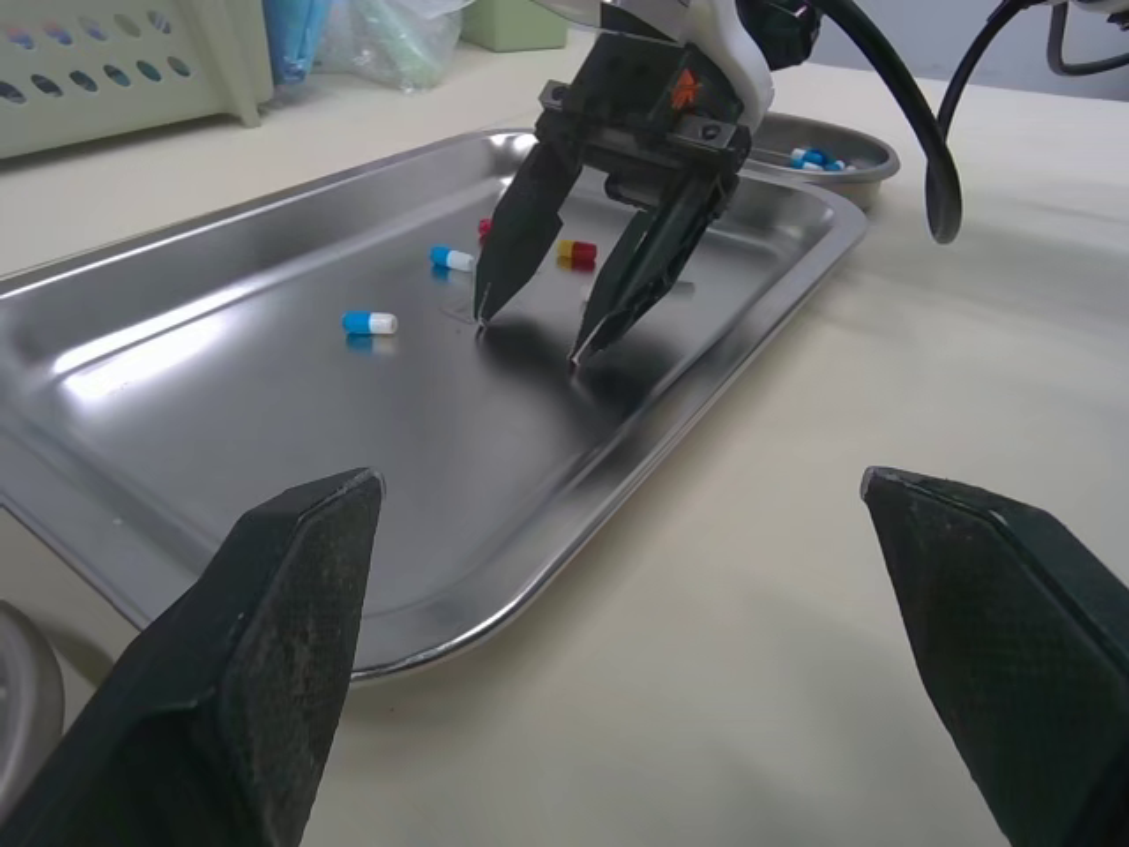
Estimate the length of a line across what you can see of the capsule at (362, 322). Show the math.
Actual size ≈ 1.9 cm
Endpoints: (343, 322), (397, 322)
Size in pixels = 397 - 343 = 54 px
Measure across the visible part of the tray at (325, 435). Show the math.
Actual size ≈ 22.4 cm
Endpoints: (32, 528), (817, 282)
Size in pixels = √((817 - 32)² + (528 - 282)²) = 823 px
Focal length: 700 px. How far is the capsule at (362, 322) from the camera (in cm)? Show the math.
Distance = focal length × actual size / size in pixels = 700 × 1.9 / 54 = 24.6 cm
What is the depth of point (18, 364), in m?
0.212
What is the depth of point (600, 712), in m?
0.132
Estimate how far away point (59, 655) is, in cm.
13.3
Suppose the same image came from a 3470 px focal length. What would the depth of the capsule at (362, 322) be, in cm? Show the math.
Distance = focal length × actual size / size in pixels = 3470 × 1.9 / 54 = 122.1 cm
